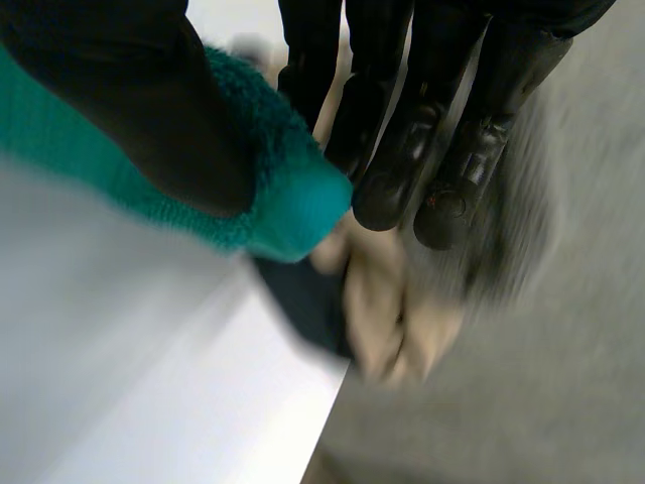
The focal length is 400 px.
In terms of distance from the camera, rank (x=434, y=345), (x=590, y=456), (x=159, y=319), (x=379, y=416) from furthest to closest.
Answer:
(x=379, y=416) > (x=590, y=456) > (x=434, y=345) > (x=159, y=319)

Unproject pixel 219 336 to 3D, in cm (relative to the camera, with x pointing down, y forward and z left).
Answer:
(5.7, 23.0, 5.8)

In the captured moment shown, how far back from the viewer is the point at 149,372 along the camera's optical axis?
7.68 inches

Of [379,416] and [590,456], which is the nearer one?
[590,456]

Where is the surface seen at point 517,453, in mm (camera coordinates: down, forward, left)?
(499, 916, -462)

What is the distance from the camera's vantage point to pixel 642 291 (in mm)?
626

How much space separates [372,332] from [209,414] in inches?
4.16

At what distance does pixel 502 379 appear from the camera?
32.37 inches

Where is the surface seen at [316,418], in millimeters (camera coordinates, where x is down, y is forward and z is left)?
(129, 284, 2)

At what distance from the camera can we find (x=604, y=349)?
0.70m

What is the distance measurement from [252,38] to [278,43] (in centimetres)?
4.3

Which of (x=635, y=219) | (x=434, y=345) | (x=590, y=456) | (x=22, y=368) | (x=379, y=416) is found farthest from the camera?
(x=379, y=416)

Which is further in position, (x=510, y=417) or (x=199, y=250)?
(x=510, y=417)

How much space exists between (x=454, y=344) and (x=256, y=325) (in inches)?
26.49

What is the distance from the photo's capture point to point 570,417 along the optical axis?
0.81 metres

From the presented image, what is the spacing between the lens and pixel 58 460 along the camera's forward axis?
16.4 centimetres

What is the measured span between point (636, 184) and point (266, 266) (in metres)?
0.58

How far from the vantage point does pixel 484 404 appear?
87.9 cm

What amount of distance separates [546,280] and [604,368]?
0.706 feet

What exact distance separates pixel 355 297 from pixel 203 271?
0.09 m

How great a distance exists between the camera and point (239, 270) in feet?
0.83

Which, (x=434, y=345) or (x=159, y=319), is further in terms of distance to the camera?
(x=434, y=345)

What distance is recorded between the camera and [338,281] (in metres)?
0.24
